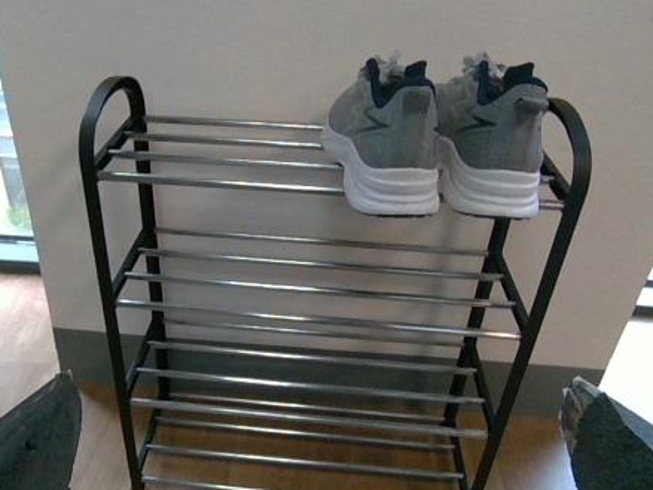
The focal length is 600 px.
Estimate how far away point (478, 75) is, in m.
0.513
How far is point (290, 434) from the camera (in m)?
0.902
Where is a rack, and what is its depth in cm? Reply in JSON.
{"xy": [350, 396], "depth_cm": 98.5}
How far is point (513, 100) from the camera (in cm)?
47.1
